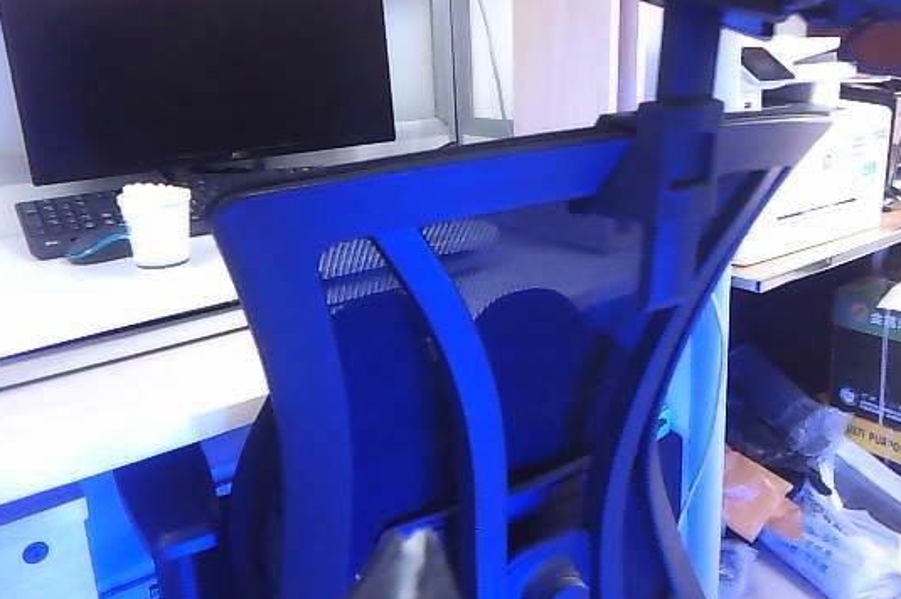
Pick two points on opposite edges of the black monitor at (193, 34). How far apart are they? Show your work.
Actual span ≈ 49.6 cm
Endpoints: (10, 54), (383, 14)
Apparent span = √((383 - 10)² + (54 - 14)²) = 375 px
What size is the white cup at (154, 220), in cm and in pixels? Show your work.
Actual span ≈ 9.3 cm
Endpoints: (154, 184), (154, 266)
Apparent span = 266 - 184 = 82 px
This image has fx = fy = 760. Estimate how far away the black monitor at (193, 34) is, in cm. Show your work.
Distance from the camera = focal length · actual span / apparent span = 760 · 49.6 / 375 = 100.5 cm
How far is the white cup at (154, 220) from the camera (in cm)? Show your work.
Distance from the camera = focal length · actual span / apparent span = 760 · 9.3 / 82 = 86.2 cm
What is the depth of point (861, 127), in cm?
119.0
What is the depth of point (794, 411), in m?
1.521
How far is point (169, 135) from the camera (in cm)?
105.3
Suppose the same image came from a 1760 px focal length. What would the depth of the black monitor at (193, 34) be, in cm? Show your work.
Distance from the camera = focal length · actual span / apparent span = 1760 · 49.6 / 375 = 232.8 cm
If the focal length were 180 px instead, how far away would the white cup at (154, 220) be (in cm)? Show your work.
Distance from the camera = focal length · actual span / apparent span = 180 · 9.3 / 82 = 20.4 cm
